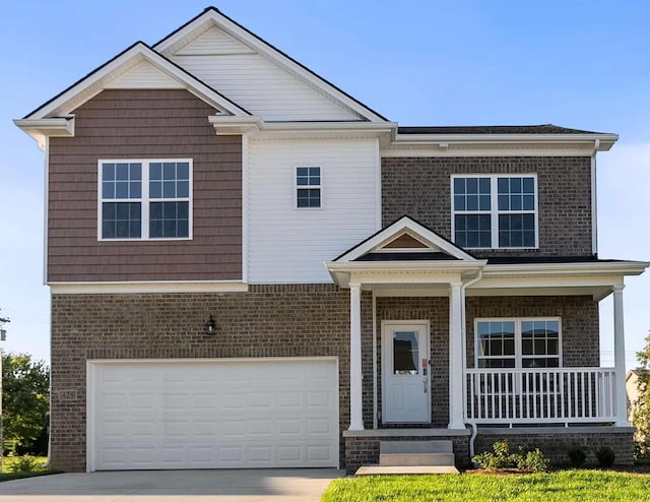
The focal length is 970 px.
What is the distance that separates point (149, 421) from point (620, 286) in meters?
9.03

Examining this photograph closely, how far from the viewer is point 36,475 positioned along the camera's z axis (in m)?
17.3

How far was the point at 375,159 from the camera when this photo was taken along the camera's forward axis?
18.7 meters

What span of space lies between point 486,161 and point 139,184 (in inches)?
268

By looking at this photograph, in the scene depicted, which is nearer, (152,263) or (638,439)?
(152,263)

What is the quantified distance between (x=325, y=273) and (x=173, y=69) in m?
4.80

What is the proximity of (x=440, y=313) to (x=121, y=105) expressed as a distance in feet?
23.9

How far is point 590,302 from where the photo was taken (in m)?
19.0

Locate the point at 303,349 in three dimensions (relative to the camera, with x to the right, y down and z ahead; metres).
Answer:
(-0.41, 1.85, 18.25)

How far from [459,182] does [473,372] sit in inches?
164

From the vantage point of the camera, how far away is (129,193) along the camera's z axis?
18.3 metres

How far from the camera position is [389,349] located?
1880 centimetres

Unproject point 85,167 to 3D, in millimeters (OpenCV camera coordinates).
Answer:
(-4523, -1584, 18297)

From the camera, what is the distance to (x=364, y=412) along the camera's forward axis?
59.1 ft

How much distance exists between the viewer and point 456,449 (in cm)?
1630

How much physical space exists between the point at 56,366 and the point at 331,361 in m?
5.19

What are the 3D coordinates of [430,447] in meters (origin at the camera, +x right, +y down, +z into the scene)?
(1.76, 3.28, 16.16)

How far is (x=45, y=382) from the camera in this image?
41219 mm

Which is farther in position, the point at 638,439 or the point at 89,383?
the point at 638,439

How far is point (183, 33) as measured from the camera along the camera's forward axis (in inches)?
746

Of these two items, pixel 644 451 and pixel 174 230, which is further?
pixel 644 451
